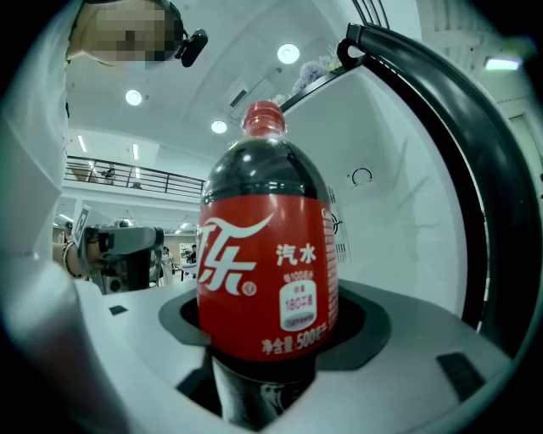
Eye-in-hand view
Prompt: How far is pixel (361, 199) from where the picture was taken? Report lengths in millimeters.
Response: 261 millimeters

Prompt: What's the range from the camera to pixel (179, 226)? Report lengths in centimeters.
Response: 492.0 centimeters

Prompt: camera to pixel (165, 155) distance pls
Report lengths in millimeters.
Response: 3492 millimeters

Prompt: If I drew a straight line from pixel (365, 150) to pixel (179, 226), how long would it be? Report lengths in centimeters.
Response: 641.1 centimeters

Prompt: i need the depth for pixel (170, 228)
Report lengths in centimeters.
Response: 474.6 centimeters

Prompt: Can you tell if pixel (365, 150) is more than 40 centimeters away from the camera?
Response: no

